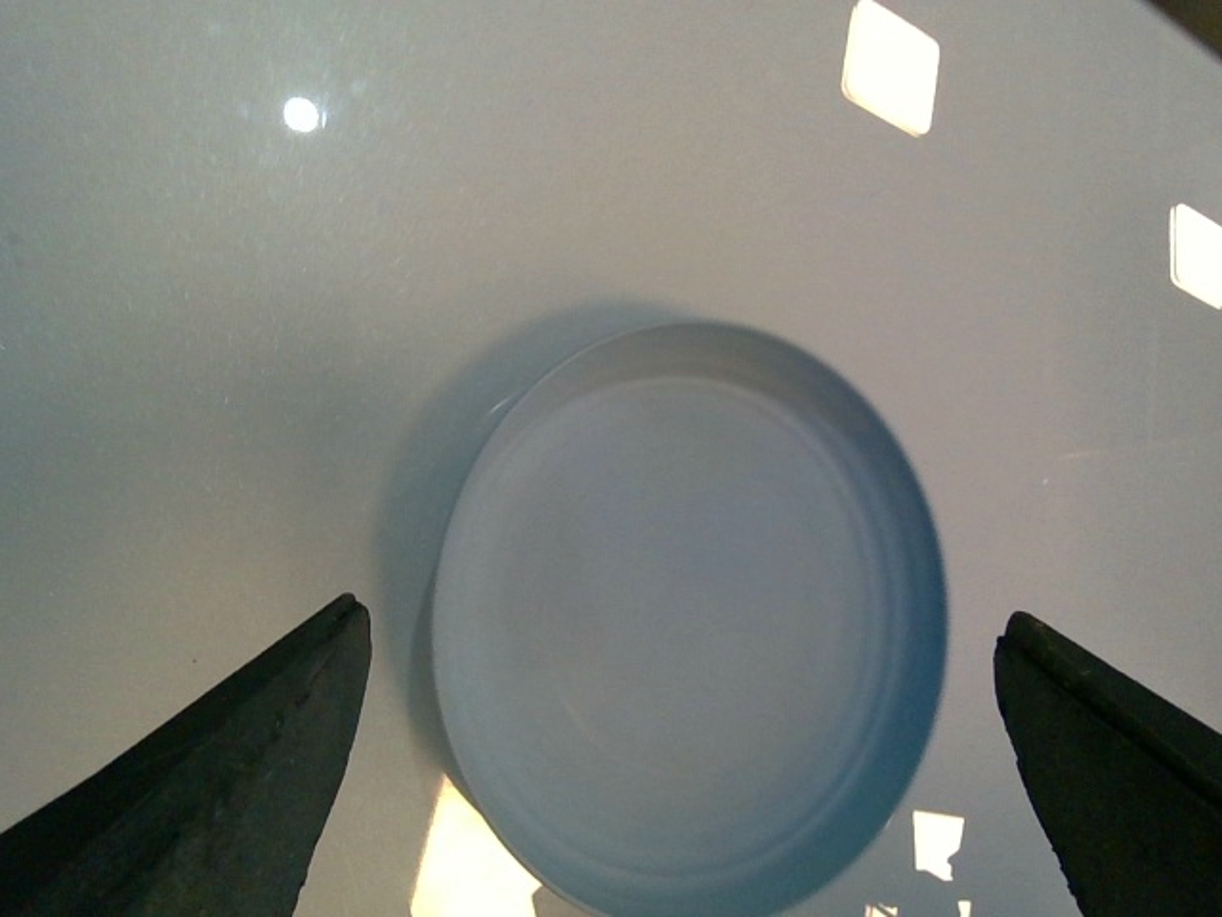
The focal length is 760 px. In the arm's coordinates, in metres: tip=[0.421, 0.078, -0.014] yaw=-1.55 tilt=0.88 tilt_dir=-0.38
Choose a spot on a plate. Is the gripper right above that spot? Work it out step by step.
Plate: at (690, 602)
Where the gripper would land: (413, 652)
Error right in the picture ≈ 0.096 m
Error up in the picture ≈ 0.020 m
Picture right, in the arm's axes = (cos(yaw), sin(yaw)) = (cos(-1.55), sin(-1.55)) = (0.021, -1.000)
Picture up, in the arm's axes = (-sin(yaw), cos(yaw)) = (1.000, 0.021)
Move = error right × picture right + error up × picture up = 0.096 × (0.021, -1.000) + 0.020 × (1.000, 0.021) = (0.022, -0.096) m
Goal = tip + move = (0.421, 0.078) + (0.022, -0.096) = (0.443, -0.018) m
Distance to move = √(0.022² + (-0.096)²) = 0.098 m
Lined up (within 0.02 m)? 0.098 ≥ 0.02, so no
